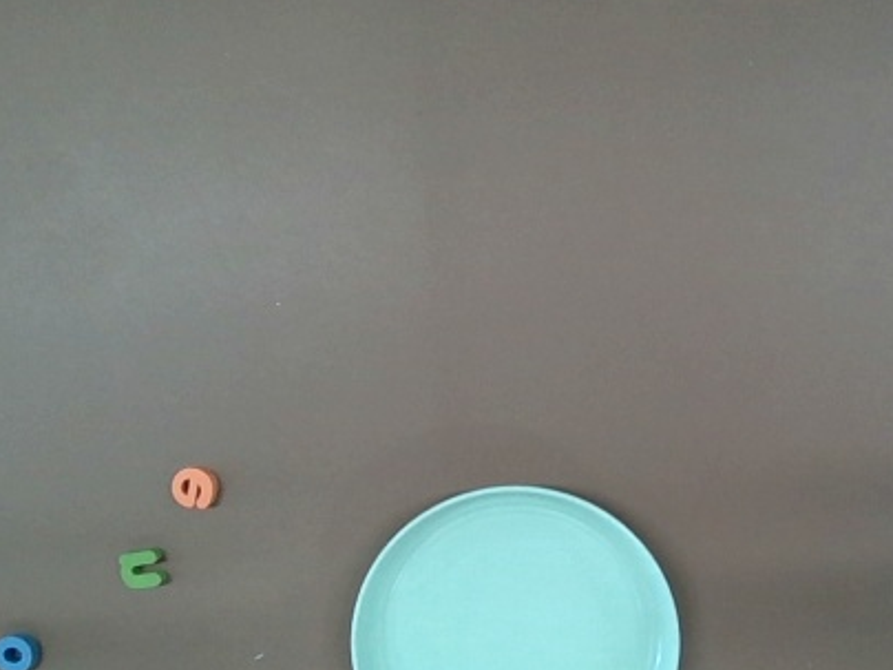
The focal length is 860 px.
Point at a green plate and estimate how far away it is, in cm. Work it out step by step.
Location: (516, 640)
Edges: (352, 643), (681, 643)
Apparent size = 681 - 352 = 329 px
True size ~ 19.9 cm
Distance from the camera = focal length * true size / apparent size = 860 * 19.9 / 329 = 52.0 cm
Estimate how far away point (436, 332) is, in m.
0.518
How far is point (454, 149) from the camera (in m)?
0.506
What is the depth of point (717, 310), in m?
0.516
